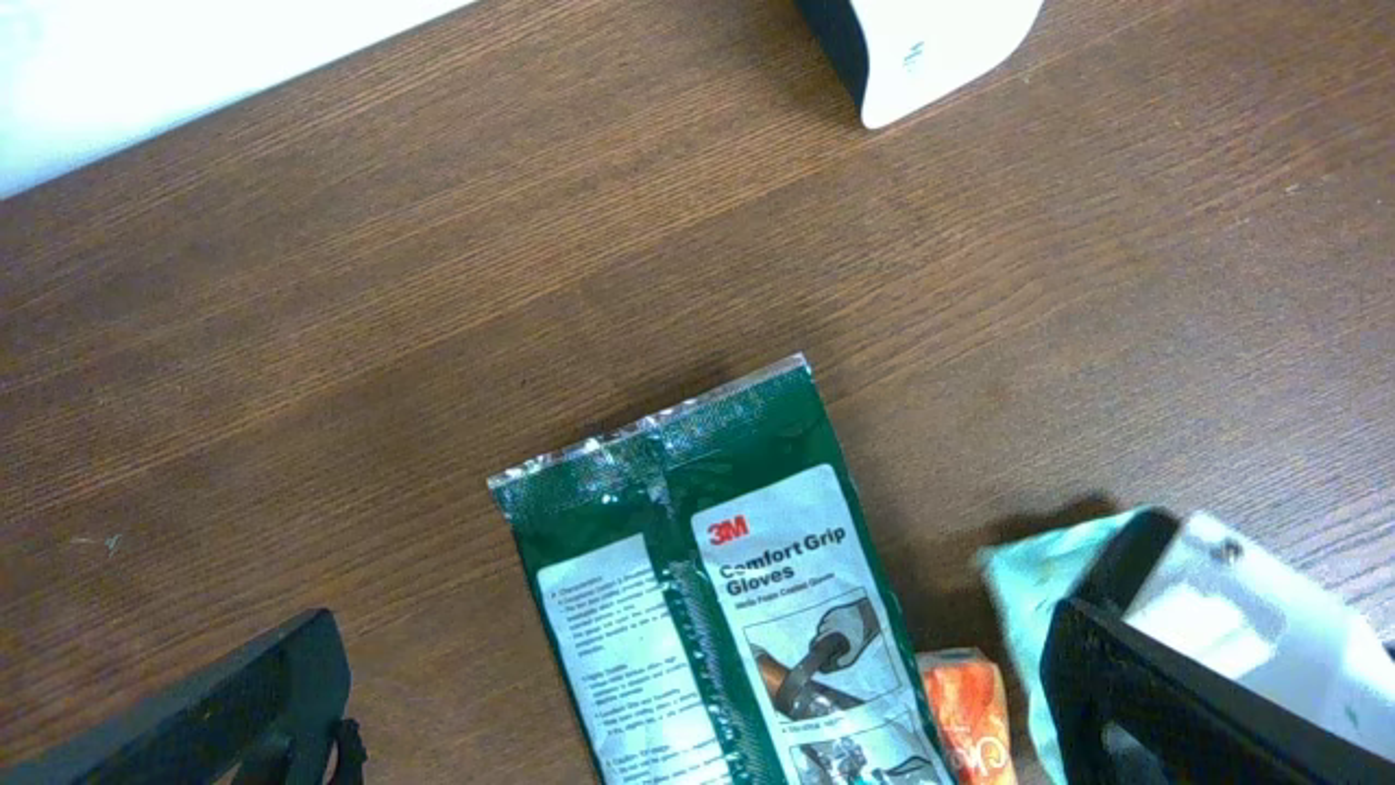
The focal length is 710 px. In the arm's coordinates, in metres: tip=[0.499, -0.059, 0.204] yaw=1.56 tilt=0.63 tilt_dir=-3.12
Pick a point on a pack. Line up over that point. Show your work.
Pack: at (709, 585)
Where the gripper would land: (705, 561)
Gap right in the image ≈ 0.002 m
Gap up in the image ≈ -0.009 m
Image right, in the arm's axes = (cos(yaw), sin(yaw)) = (cos(1.56), sin(1.56)) = (0.011, 1.000)
Image up, in the arm's axes = (-sin(yaw), cos(yaw)) = (-1.000, 0.011)
Move = gap right × image right + gap up × image up = 0.002 × (0.011, 1.000) + (-0.009) × (-1.000, 0.011) = (0.009, 0.002) m
Target = tip + move = (0.499, -0.059) + (0.009, 0.002) = (0.508, -0.057) m
Length of the move = √(0.009² + 0.002²) = 0.009 m
Lined up already (within 0.02 m)? 0.009 < 0.02, so yes
